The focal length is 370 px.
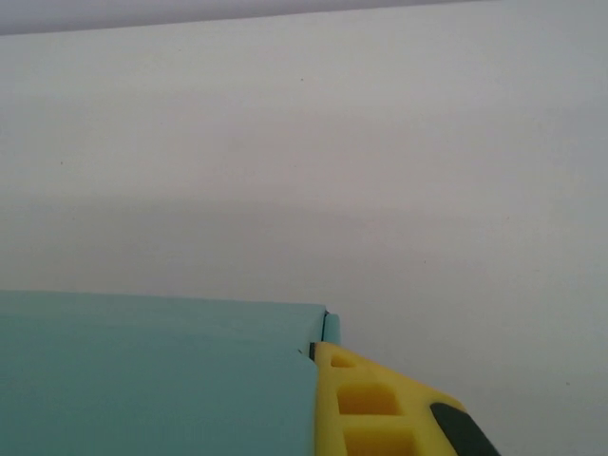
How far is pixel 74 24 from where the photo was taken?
0.401m

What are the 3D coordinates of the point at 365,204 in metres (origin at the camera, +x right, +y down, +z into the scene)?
(0.037, -0.014, 0.230)

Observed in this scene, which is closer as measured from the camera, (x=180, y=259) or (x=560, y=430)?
(x=560, y=430)

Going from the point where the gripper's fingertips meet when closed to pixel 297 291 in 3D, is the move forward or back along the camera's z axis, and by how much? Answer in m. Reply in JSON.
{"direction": "forward", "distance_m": 0.109}

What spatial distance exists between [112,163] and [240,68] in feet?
0.449

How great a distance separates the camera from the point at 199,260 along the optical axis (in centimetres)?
21.9

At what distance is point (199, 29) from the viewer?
372 millimetres

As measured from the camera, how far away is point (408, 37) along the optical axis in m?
0.328

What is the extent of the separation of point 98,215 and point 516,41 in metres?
0.356

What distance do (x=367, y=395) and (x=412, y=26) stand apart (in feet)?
1.165

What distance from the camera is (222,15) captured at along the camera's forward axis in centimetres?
39.4

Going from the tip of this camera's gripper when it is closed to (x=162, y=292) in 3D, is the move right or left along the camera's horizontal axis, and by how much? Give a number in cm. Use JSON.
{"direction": "left", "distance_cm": 8.2}

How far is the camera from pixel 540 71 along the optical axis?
0.935 ft

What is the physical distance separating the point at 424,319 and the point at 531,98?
195 mm

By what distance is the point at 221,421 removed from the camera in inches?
2.43

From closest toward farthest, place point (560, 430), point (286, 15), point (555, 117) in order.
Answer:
point (560, 430) < point (555, 117) < point (286, 15)

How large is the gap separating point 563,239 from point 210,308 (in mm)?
198

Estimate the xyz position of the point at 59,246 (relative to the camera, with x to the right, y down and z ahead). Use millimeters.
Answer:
(-158, 12, 236)

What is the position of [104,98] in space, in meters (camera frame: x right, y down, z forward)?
(-0.177, -0.113, 0.322)

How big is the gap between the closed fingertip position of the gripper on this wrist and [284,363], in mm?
16

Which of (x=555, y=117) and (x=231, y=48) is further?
(x=231, y=48)

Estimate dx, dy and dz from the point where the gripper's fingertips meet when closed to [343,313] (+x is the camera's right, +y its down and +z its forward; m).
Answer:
(0.018, 0.009, 0.099)

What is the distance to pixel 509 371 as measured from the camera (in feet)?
0.555

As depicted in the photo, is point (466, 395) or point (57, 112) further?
point (57, 112)

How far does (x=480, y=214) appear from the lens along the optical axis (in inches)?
8.60

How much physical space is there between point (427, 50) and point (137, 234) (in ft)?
0.897

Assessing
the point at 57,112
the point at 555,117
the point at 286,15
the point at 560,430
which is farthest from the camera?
the point at 286,15
